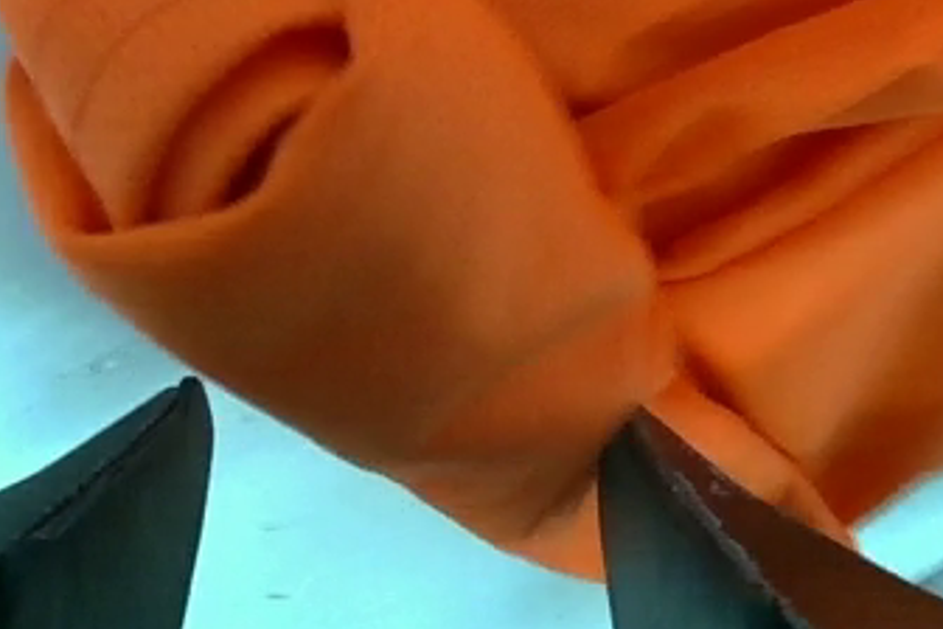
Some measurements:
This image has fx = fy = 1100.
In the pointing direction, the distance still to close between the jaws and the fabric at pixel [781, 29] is 4 centimetres.
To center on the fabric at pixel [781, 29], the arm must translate right.
